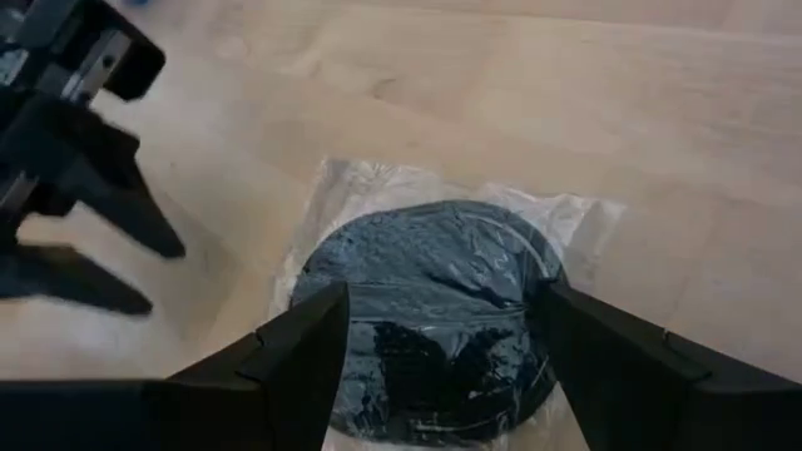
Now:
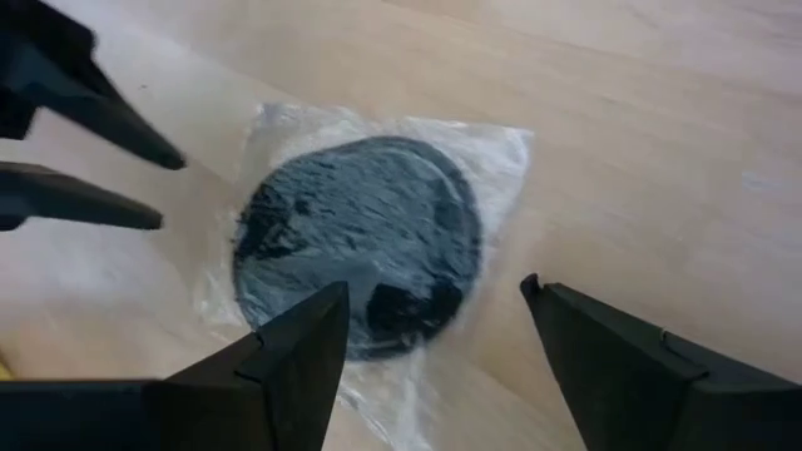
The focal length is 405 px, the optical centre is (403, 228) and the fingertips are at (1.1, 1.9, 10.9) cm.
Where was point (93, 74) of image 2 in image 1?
[130, 173]
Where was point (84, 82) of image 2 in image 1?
[119, 182]
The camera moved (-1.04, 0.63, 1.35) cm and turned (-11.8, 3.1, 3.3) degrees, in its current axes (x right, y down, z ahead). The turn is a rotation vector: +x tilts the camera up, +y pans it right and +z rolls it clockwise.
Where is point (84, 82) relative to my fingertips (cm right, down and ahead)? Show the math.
Match in image 1: (119, 182)
Lens distortion: small, but the shift is too small to rely on once the turn is undone
Depth ~ 14.3 cm
Right of the camera ~ -11.5 cm
Down from the camera ~ -5.3 cm
Offset = (right, down, depth) - fingertips = (-11.5, -5.3, 14.3) - (1.1, 1.9, 10.9) = (-12.6, -7.2, 3.4) cm
Would closing now pinch that exact spot? no
